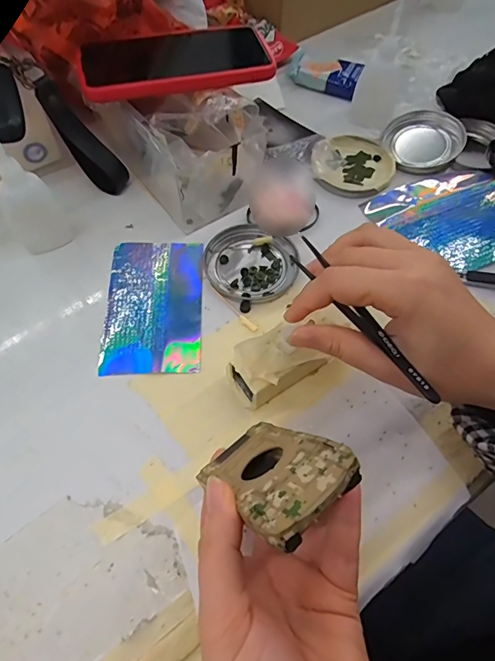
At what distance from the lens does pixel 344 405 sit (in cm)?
30.8

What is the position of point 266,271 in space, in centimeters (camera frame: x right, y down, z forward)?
(1.6, -5.0, 36.7)

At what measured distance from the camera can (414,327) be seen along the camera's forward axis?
22.2 cm

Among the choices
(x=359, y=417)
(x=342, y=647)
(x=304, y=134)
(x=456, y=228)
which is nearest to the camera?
(x=342, y=647)

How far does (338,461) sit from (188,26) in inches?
18.15

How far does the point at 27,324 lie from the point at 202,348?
0.14 meters

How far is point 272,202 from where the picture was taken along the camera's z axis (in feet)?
1.23

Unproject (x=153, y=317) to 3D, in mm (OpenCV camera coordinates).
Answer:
(-74, -10, 339)

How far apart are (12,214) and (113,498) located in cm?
23.1

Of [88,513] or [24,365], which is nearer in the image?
[88,513]

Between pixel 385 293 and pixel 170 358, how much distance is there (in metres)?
0.17

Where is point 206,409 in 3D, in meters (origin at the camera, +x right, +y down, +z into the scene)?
(-0.029, 0.056, 0.306)

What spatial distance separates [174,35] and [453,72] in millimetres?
318

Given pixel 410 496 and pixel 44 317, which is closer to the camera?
pixel 410 496

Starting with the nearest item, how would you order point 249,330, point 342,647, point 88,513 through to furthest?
1. point 342,647
2. point 88,513
3. point 249,330

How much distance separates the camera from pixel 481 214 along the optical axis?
0.38m

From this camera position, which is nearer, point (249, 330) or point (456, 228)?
point (249, 330)

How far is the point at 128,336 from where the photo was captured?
0.33m

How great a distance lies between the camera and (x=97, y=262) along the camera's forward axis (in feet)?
1.22

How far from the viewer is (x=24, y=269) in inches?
14.66

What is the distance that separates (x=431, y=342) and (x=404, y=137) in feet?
1.07

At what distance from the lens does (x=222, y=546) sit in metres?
0.18

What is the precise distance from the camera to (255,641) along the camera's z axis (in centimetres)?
16.5
